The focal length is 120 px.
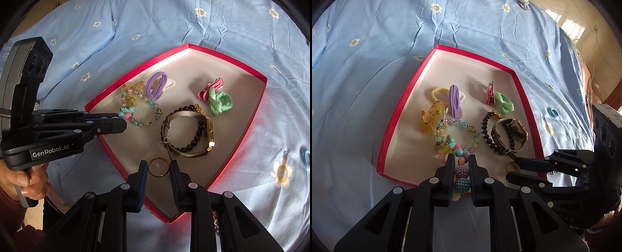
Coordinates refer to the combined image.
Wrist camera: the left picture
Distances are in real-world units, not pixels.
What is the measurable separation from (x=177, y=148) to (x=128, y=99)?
0.102 m

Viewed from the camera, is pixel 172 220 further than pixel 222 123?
No

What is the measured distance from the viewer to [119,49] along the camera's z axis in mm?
412

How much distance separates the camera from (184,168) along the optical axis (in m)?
0.122

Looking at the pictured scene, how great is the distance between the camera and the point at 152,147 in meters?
0.143

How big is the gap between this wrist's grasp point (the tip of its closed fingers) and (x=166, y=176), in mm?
15

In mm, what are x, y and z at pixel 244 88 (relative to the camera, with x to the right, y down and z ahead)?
(160, -81, 164)

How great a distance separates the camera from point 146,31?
0.406 metres

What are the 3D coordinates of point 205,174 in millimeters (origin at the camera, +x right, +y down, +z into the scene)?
(50, 44, 112)

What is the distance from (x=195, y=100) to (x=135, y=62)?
189 mm

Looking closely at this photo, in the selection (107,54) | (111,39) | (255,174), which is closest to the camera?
(255,174)

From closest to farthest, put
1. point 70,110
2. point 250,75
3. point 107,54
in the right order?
point 70,110 → point 250,75 → point 107,54

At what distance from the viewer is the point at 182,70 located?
0.217 m

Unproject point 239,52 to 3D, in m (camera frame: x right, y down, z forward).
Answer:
(0.237, -0.231, 0.223)

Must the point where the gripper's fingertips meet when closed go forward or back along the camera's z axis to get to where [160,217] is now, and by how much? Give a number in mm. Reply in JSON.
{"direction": "back", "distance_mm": 50}

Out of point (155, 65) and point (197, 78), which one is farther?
point (155, 65)

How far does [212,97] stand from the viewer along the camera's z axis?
0.478 ft

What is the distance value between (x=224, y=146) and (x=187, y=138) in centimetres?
4.6

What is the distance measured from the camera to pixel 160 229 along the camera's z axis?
9.0cm

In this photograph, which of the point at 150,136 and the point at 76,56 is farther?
the point at 76,56

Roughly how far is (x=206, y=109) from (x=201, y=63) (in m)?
0.143

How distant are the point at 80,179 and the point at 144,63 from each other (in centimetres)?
23.2

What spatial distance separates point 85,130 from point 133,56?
31.8 centimetres

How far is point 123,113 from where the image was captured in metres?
0.165

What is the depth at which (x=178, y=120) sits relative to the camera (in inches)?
6.11

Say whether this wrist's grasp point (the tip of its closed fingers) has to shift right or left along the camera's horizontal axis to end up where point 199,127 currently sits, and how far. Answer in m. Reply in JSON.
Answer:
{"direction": "right", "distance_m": 0.051}

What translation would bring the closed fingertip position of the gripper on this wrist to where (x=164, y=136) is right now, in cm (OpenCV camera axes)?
(0.7, -3.3, 0.6)
